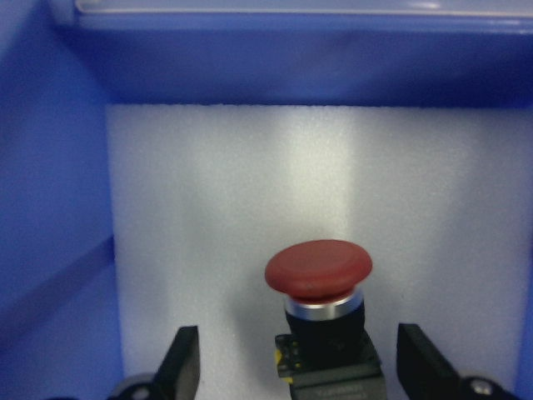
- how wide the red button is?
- Something like 3.8 cm.
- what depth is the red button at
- Around 13.5 cm.
